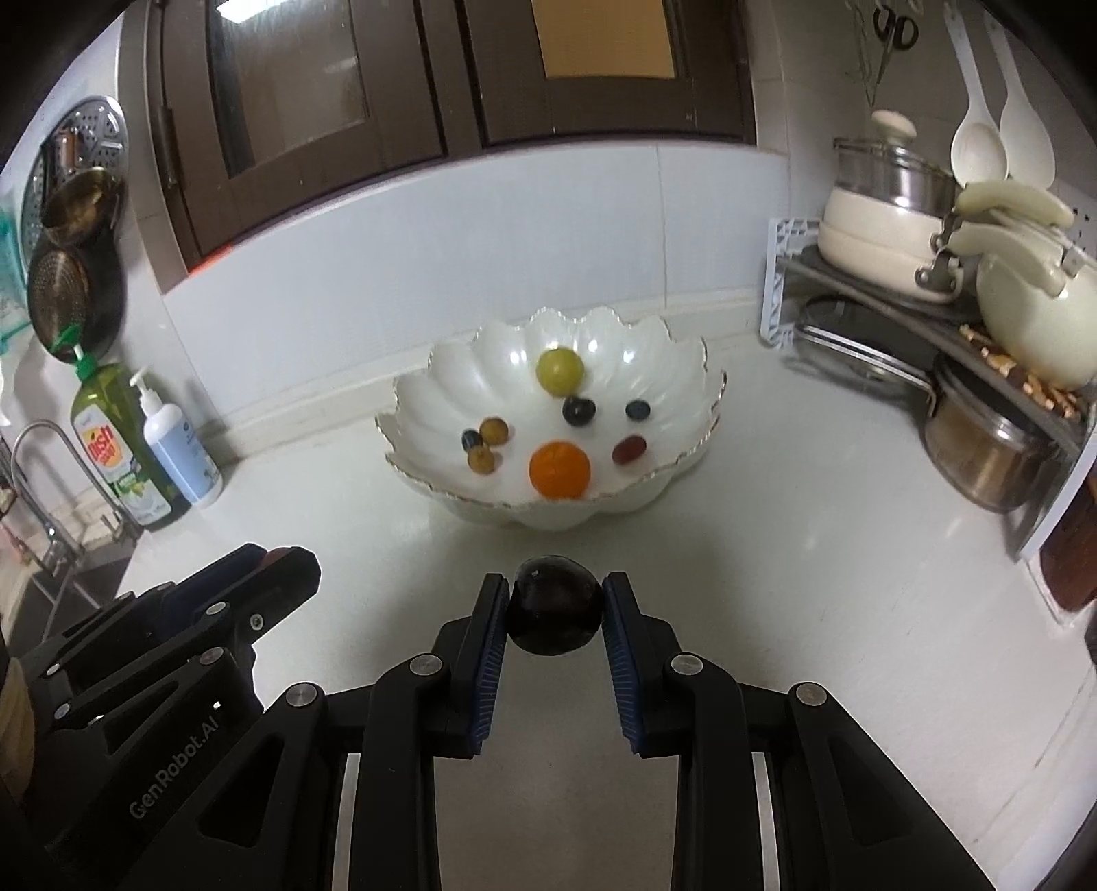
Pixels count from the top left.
What is the Euclidean distance between the dark round plum at x=554, y=614 and the green fruit at x=557, y=366? Tell me briefly.

It's about 31.9 centimetres.

How wide does the hand have to open to take the green fruit at x=557, y=366? Tell me briefly.

I'd estimate 4.6 centimetres.

Give the depth of the dark round plum at x=554, y=614 relative to the camera. Tell me briefly.

I'd say 10.7 centimetres.

Checking: how far is the white scalloped bowl at x=470, y=382 from my camera right now? Tell me briefly.

Its depth is about 42.5 centimetres.

